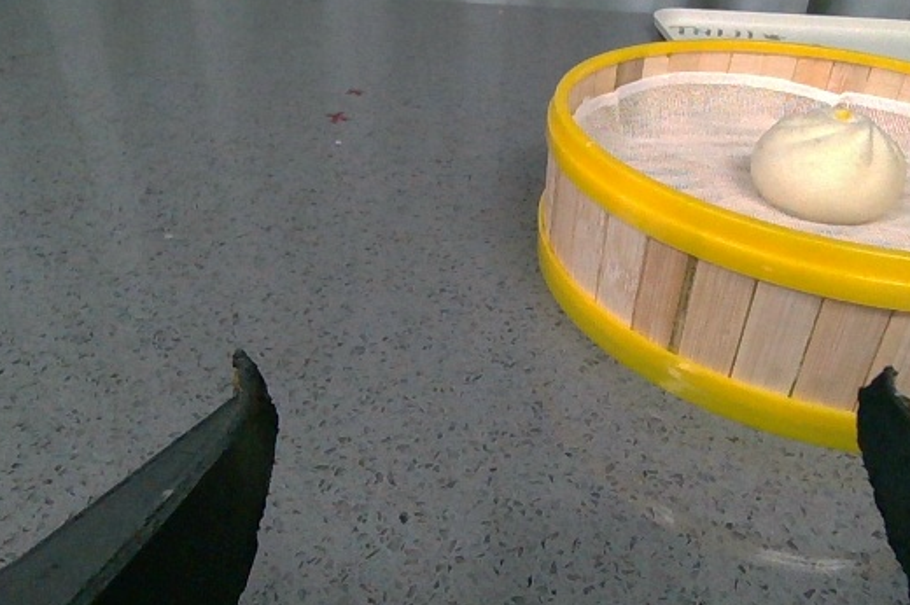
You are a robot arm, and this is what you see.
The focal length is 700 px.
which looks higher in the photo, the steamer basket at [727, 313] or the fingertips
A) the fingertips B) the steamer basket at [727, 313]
B
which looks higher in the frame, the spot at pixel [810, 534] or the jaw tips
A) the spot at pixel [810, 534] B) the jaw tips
B
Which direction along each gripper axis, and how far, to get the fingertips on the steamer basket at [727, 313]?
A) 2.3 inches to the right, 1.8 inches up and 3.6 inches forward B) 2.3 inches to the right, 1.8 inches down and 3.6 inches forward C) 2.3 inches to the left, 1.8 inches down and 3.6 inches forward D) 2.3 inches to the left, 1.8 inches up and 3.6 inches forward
B
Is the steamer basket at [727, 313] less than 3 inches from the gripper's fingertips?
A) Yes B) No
B
